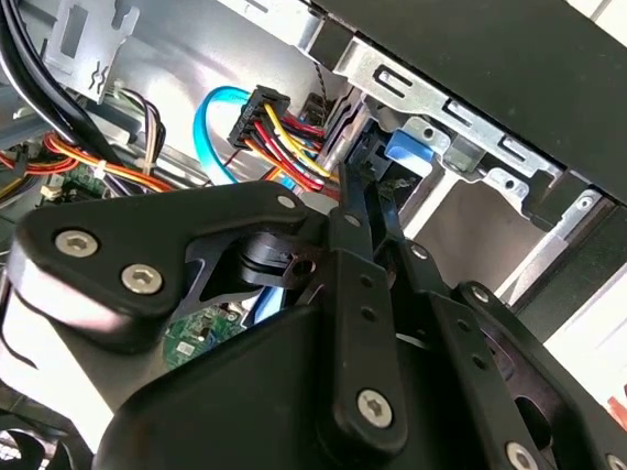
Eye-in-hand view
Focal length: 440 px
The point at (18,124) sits 24.1 centimetres from the camera.
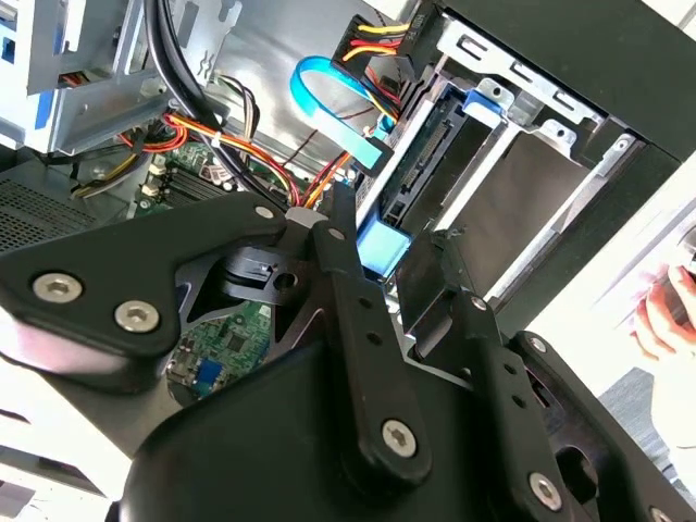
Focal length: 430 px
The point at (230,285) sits 10.6 centimetres from the camera.
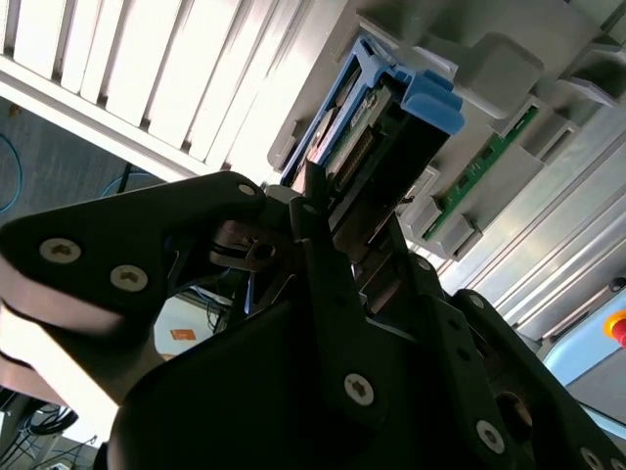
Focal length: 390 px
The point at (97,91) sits 32.9 centimetres from the camera.
